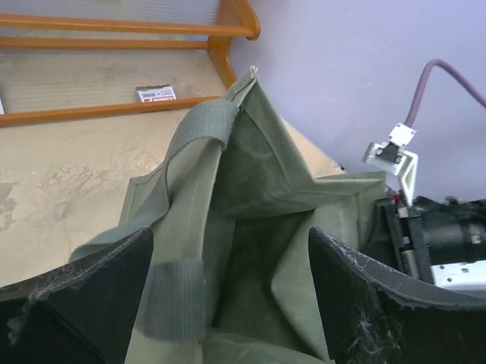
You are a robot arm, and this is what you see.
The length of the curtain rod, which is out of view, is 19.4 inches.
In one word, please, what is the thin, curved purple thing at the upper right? Cable
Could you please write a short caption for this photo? A piece of fabric stands in folds in front of a robot's dark gripper fingers, with wooden rails behind it.
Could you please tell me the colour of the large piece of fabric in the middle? The fabric is a greyish green.
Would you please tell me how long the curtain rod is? 19.4 inches
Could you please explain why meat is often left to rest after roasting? Resting lets the juices settle back through the meat, so less is lost when it is carved.
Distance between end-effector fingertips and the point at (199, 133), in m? about 0.073 metres
